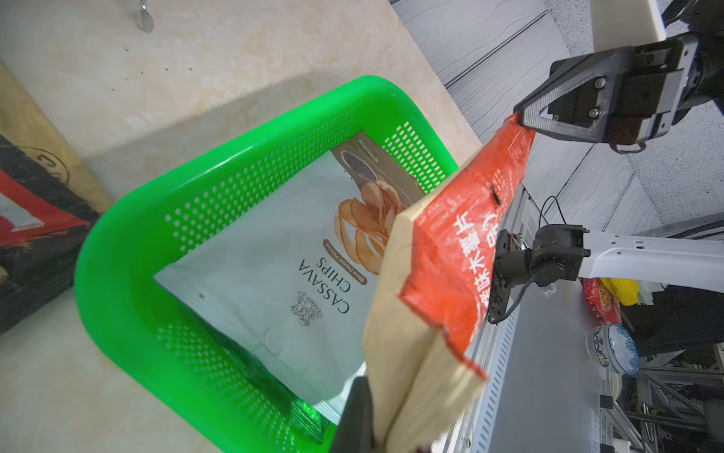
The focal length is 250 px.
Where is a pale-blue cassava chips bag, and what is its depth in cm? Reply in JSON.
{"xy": [254, 274], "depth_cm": 22.3}
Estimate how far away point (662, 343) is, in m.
1.19
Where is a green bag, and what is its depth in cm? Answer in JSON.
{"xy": [304, 417], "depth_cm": 21.5}
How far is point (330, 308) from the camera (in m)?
0.24
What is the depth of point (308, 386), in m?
0.21
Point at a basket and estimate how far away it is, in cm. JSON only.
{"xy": [102, 282], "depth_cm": 13.8}
